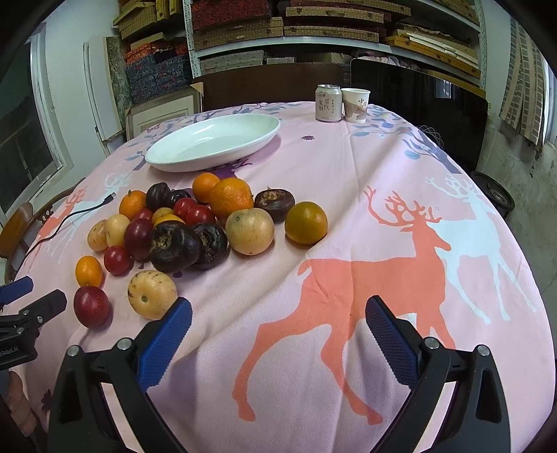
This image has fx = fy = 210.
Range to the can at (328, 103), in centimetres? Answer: 41.2
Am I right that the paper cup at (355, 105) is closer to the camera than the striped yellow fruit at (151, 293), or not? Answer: No
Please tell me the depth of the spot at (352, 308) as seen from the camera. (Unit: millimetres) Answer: 145
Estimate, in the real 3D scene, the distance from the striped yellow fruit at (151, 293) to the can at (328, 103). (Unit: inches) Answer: 19.3
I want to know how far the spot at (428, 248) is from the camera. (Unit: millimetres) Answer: 174
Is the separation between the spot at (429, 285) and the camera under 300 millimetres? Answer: Yes
